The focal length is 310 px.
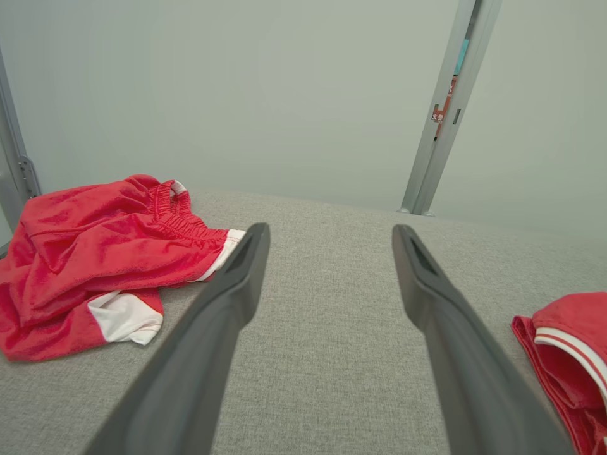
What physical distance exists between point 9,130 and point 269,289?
2.790 feet

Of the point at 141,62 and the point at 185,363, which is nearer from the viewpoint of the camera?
the point at 185,363

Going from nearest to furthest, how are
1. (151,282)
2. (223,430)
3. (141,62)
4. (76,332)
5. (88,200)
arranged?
(223,430) → (76,332) → (151,282) → (88,200) → (141,62)

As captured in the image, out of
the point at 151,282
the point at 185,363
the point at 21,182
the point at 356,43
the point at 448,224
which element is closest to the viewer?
the point at 185,363

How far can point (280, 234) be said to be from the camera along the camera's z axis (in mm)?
367

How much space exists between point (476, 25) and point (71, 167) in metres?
0.99

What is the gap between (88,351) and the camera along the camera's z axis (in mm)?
223

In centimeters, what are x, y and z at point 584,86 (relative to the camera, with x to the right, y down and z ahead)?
(59.9, -30.2, 59.7)

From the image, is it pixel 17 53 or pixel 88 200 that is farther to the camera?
pixel 17 53

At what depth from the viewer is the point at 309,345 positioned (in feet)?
0.79

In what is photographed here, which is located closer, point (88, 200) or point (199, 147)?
point (88, 200)

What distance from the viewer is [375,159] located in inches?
28.36

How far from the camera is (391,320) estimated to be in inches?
10.48

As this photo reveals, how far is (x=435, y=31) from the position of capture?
581 millimetres

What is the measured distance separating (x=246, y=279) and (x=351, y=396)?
170 mm

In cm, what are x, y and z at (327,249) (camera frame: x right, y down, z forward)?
(2.8, 2.4, 34.9)

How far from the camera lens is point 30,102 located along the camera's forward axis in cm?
71.7

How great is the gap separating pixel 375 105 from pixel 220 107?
34.4cm

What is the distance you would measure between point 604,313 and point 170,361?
0.30 m

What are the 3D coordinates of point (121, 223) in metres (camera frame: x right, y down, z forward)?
(-0.170, -0.004, 0.295)

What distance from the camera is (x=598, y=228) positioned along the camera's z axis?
75.4 cm

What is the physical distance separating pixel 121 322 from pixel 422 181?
0.69 metres

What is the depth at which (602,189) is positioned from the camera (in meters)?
0.70
